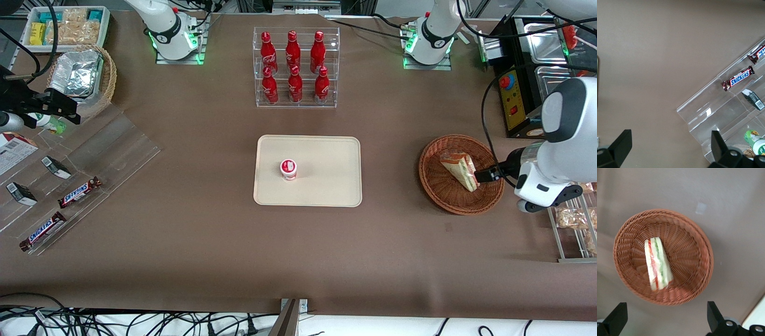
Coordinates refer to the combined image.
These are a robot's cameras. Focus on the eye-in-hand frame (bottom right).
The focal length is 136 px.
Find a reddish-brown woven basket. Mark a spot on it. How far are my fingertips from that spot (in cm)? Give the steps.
Where the fingertips would meet: pixel (666, 297), depth ≈ 16.3 cm
Reddish-brown woven basket: pixel (696, 248), depth ≈ 40.5 cm
Ahead = object depth - fingertip depth = 40.5 - 16.3 = 24.2 cm
Right of the fingertips ≈ 7.2 cm
Down from the fingertips ≈ -6.8 cm
Straight-line distance = √(ahead² + right² + down²) = √(24.2² + 7.2² + (-6.8)²) = 26.1 cm
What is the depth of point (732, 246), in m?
0.401
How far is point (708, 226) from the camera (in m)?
0.392
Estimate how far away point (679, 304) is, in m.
0.416
